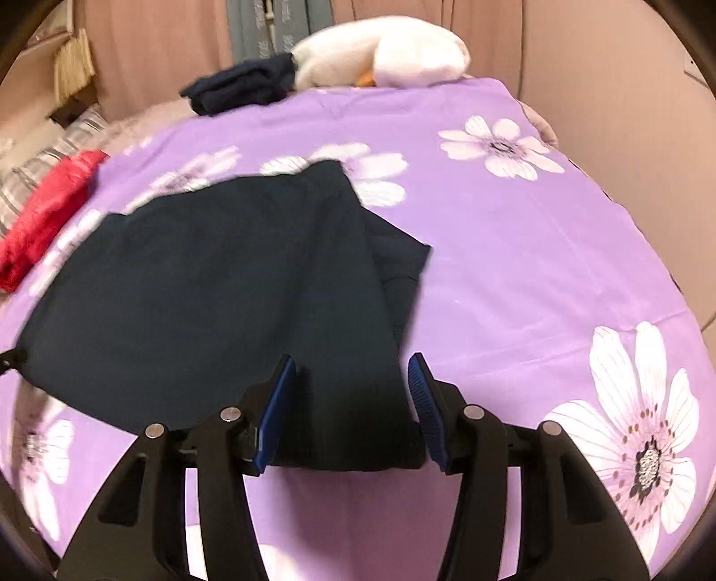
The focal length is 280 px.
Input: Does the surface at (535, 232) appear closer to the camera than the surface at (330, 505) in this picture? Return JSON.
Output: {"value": false}
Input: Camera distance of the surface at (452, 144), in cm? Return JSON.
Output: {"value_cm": 40.8}
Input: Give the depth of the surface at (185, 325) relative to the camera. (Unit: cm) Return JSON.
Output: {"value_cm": 16.1}
